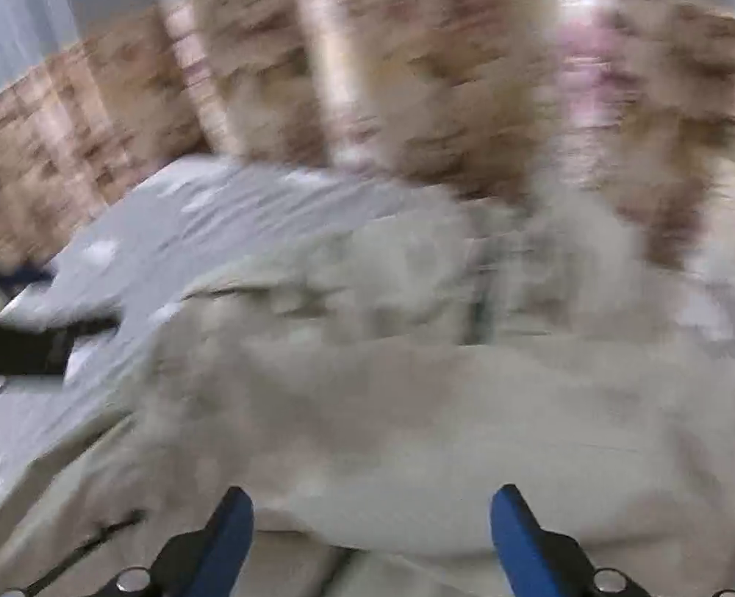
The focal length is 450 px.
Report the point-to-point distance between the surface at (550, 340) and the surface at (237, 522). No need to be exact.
27 centimetres
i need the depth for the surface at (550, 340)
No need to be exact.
31 centimetres
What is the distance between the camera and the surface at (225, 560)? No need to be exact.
8 centimetres
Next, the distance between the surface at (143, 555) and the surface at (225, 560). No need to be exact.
22 centimetres
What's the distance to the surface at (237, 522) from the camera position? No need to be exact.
9 centimetres
